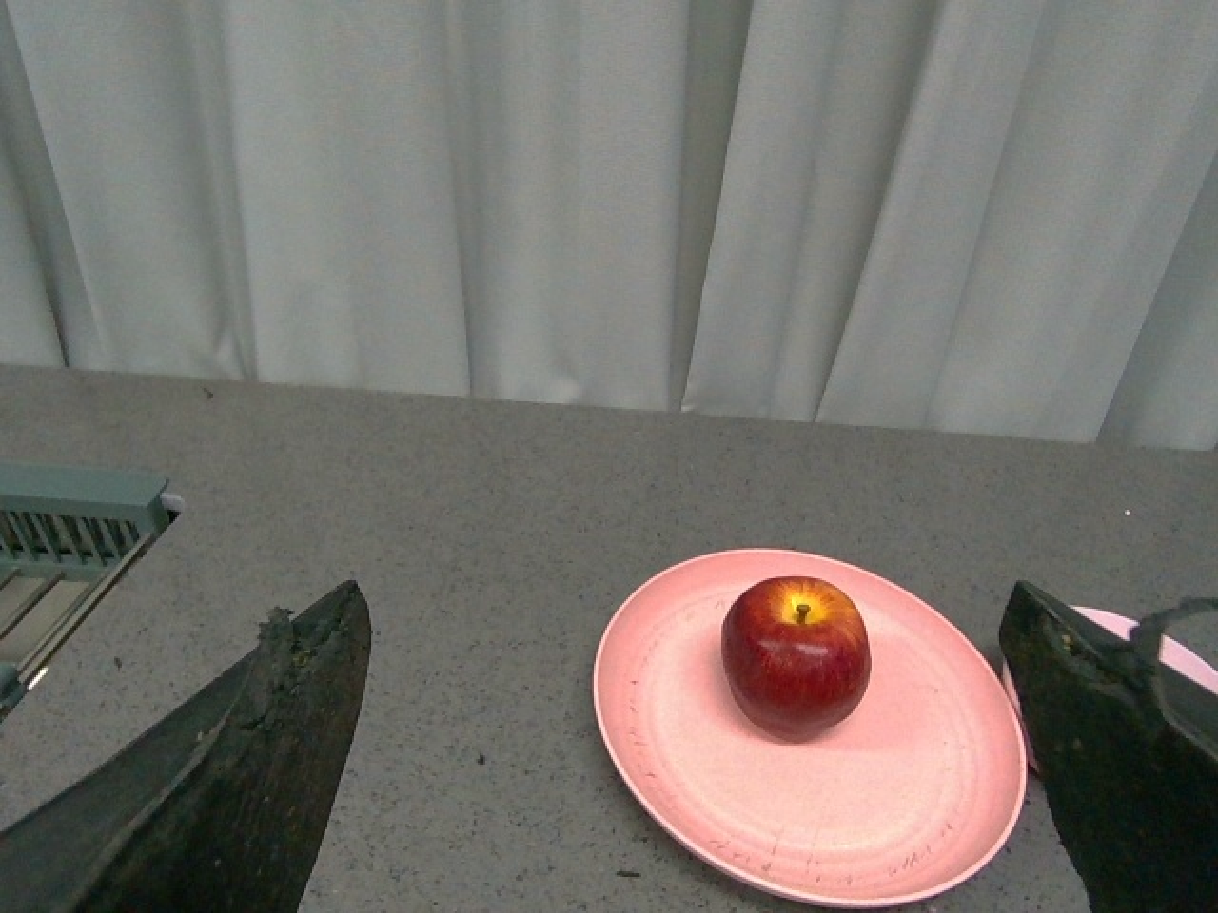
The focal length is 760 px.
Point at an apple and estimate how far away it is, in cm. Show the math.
Pixel: (796, 651)
Endpoints: (759, 582), (831, 725)
Span in pixels = √((831 - 759)² + (725 - 582)²) = 160 px
Actual span ≈ 8.0 cm
Distance from the camera = focal length · actual span / span in pixels = 760 · 8.0 / 160 = 38.0 cm
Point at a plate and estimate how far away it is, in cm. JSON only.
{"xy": [878, 813], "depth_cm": 37.7}
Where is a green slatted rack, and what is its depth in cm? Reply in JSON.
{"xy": [78, 524], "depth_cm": 58.3}
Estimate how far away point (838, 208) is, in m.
0.614
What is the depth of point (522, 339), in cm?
69.6
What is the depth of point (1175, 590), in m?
0.549
